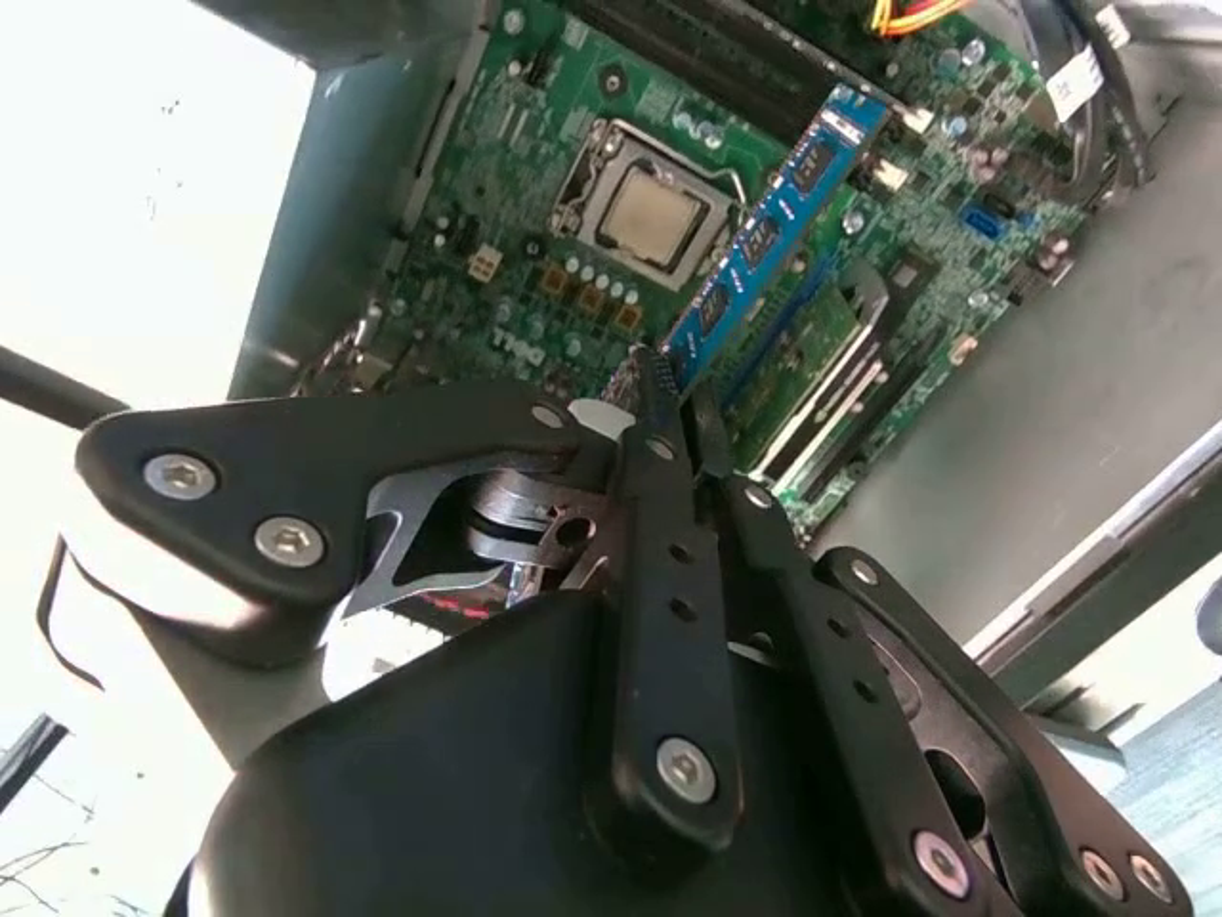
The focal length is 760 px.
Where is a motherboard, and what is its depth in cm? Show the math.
Pixel: (621, 142)
Edges: (438, 127), (999, 316)
Size in the image = sqrt((999 - 438)**2 + (316 - 127)**2) = 592 px
Physical size ~ 25.5 cm
Distance = focal length * physical size / size in the image = 760 * 25.5 / 592 = 32.7 cm
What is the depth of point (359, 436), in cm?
9.2
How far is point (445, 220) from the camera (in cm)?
32.8
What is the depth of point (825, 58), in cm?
27.4
